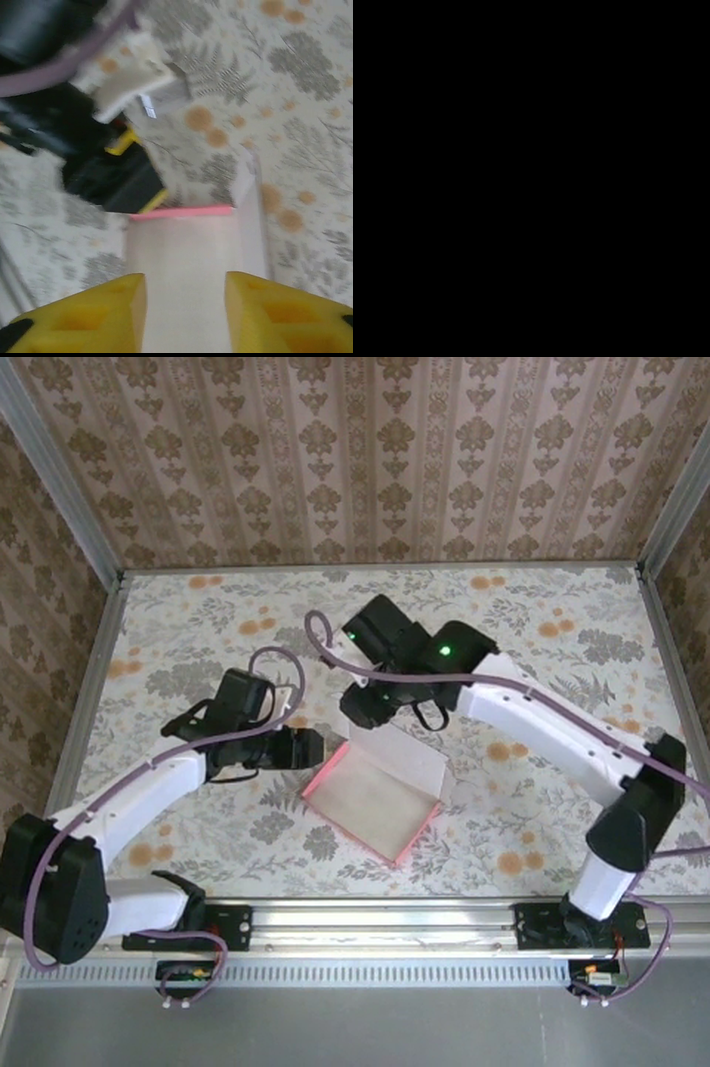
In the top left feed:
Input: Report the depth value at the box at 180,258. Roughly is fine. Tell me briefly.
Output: Measured from the camera, the box at 180,258 is 36 centimetres away.
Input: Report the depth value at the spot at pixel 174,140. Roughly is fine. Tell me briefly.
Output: Measured from the camera, the spot at pixel 174,140 is 41 centimetres away.
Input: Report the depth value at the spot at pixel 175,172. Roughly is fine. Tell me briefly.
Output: Measured from the camera, the spot at pixel 175,172 is 40 centimetres away.
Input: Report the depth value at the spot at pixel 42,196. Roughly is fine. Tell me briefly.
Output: Measured from the camera, the spot at pixel 42,196 is 41 centimetres away.
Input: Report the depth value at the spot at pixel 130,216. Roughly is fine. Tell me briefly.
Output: Measured from the camera, the spot at pixel 130,216 is 38 centimetres away.
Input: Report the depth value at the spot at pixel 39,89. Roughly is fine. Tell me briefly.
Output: Measured from the camera, the spot at pixel 39,89 is 18 centimetres away.
